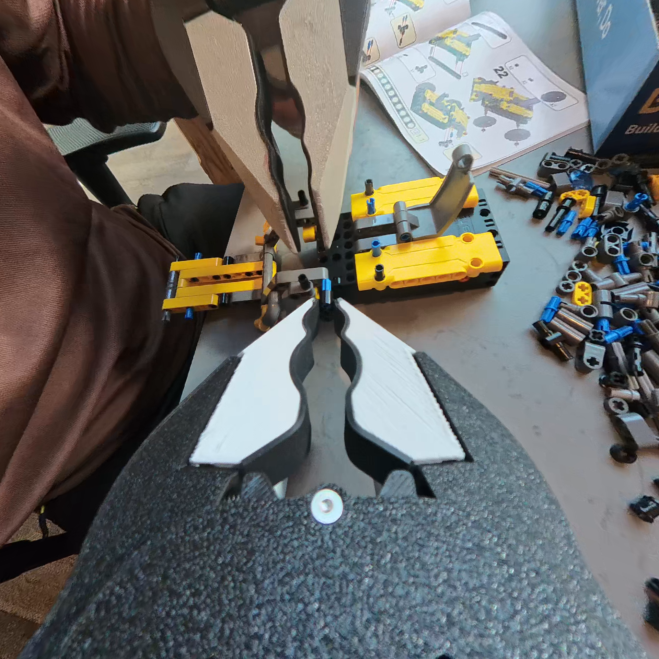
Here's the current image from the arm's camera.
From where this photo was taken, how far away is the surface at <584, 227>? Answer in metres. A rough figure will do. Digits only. 0.16
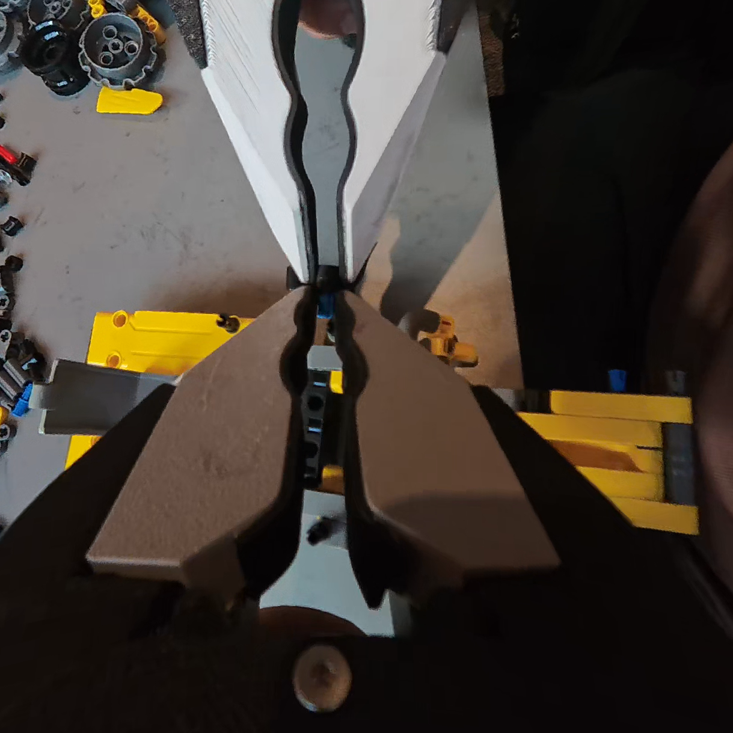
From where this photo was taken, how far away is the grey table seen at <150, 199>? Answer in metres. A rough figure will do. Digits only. 0.23
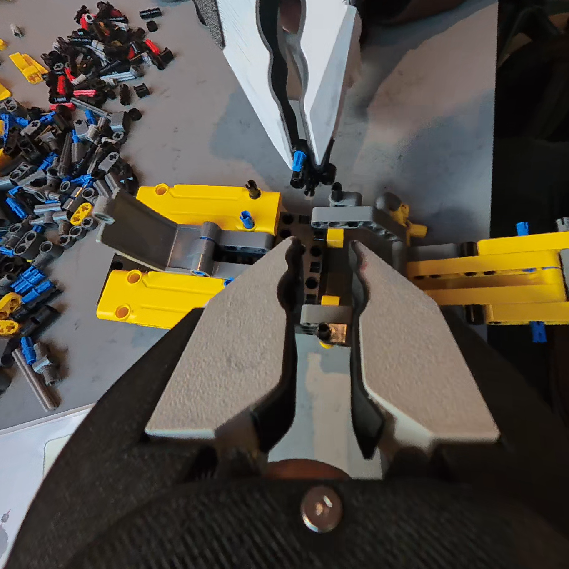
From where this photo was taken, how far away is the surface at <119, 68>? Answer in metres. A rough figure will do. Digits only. 0.25
